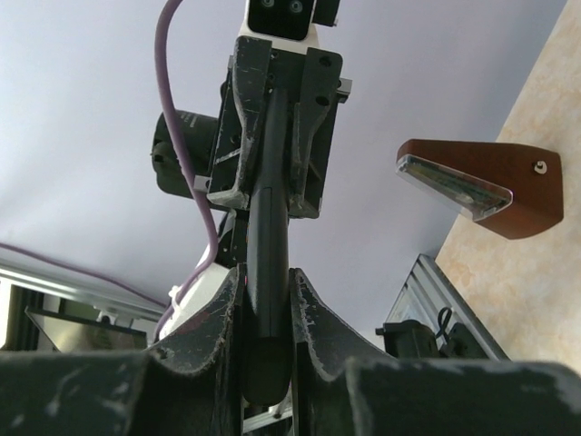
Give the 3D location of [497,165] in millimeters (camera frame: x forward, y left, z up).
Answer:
(497, -261, 66)

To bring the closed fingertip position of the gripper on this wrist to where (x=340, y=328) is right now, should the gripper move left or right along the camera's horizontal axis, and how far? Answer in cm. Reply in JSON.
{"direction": "right", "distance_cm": 1.9}

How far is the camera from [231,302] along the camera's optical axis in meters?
0.104

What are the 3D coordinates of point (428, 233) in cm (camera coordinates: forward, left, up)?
(79.0, -27.5, -3.2)

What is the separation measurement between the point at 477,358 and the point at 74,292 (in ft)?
2.462

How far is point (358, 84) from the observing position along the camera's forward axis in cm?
68.4

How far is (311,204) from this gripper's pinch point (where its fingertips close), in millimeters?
83

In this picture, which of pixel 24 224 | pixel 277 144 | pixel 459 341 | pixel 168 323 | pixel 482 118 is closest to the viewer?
pixel 277 144

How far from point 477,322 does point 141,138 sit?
2.097 feet

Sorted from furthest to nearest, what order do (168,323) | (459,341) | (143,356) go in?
(459,341), (168,323), (143,356)

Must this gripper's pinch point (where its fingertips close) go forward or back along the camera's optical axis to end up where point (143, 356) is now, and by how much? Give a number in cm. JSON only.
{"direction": "back", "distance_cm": 11.4}

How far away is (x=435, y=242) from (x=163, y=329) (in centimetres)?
55.6

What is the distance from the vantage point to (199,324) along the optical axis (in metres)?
0.090

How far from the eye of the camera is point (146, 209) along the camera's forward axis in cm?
76.2

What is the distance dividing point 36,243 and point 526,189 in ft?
2.855

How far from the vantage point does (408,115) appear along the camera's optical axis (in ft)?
2.313

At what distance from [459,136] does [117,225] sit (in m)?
0.676

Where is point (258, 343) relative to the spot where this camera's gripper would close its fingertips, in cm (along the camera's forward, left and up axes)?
(-4.5, 0.1, -1.2)

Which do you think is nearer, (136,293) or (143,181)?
(143,181)

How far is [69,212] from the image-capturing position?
763 mm

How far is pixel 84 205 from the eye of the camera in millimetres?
759

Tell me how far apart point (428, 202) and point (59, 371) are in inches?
31.04

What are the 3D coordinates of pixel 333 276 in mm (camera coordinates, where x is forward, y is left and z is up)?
(822, -90, -122)

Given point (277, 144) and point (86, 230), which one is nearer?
point (277, 144)

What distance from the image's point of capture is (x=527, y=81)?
2.066ft

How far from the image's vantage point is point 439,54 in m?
0.669

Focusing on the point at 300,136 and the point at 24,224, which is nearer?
the point at 300,136
